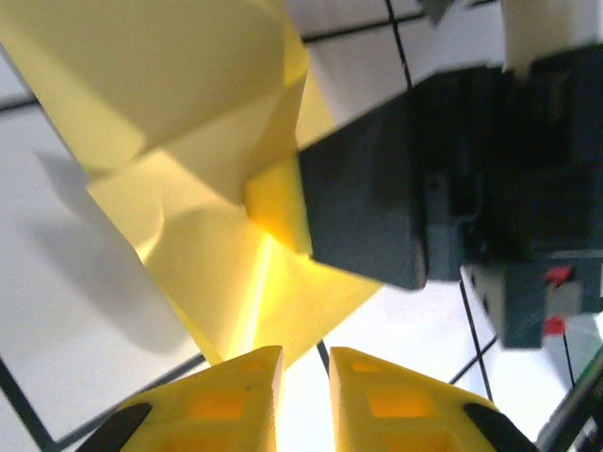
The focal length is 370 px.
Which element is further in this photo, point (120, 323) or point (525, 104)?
point (120, 323)

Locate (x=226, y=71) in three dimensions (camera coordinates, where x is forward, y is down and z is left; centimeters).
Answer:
(14.0, -5.9, 2.8)

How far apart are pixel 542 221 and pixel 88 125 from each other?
0.129 meters

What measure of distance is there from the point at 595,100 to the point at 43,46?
14.2 cm

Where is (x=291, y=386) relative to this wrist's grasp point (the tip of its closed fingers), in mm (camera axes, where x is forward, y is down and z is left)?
(68, 35, 5)

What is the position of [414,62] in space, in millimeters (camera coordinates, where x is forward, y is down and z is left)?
(193, -86, -60)

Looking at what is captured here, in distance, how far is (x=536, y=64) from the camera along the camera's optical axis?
0.315ft

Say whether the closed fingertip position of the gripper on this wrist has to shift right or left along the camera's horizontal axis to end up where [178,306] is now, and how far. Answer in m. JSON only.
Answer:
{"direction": "left", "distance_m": 0.045}

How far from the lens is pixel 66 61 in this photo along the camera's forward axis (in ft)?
0.373

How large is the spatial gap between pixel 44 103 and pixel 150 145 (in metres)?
0.032

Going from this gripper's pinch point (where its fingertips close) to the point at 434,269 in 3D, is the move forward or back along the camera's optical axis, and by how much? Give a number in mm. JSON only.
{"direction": "forward", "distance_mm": 24}

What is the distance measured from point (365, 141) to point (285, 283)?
0.247 ft

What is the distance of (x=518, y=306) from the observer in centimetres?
8.7

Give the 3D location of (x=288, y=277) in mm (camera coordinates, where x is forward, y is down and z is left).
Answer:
(158, 21, 5)

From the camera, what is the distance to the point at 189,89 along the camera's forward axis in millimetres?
133

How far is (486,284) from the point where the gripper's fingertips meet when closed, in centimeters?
5.4

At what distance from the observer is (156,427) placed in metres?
0.058

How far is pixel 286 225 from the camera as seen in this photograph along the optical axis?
12.2 cm

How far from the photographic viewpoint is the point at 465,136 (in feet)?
0.338

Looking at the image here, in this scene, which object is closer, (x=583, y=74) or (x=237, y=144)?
(x=583, y=74)

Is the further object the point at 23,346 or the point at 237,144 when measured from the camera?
the point at 237,144

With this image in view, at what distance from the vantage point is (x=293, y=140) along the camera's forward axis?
0.157 m

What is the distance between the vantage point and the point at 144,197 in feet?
0.417

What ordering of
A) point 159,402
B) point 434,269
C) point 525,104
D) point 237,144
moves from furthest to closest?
point 237,144 > point 434,269 > point 525,104 > point 159,402

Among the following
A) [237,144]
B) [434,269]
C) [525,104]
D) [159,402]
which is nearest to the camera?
[159,402]

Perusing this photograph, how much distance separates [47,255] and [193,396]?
0.250 feet

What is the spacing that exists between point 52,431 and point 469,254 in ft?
0.464
